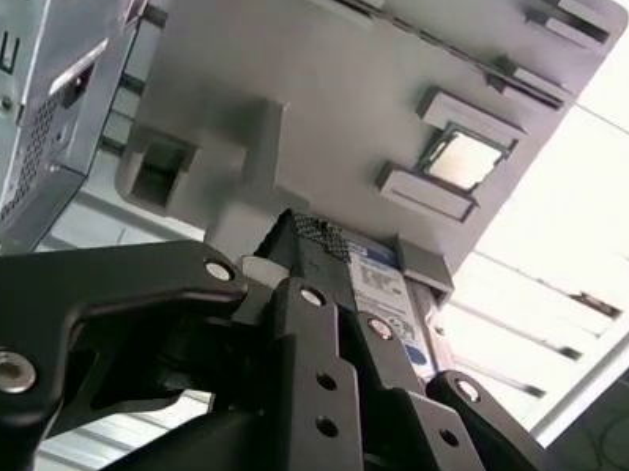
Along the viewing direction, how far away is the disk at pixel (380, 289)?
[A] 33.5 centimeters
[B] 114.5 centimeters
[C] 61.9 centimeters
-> [A] 33.5 centimeters
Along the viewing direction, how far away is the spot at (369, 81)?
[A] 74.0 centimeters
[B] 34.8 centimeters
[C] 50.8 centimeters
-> [B] 34.8 centimeters
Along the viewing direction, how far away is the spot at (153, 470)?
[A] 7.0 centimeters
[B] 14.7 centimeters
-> [A] 7.0 centimeters
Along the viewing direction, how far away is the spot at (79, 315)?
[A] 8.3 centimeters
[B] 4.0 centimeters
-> [A] 8.3 centimeters
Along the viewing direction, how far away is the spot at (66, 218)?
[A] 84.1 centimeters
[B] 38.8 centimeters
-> [B] 38.8 centimeters
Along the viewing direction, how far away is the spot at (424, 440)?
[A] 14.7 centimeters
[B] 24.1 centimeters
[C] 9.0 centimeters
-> [C] 9.0 centimeters
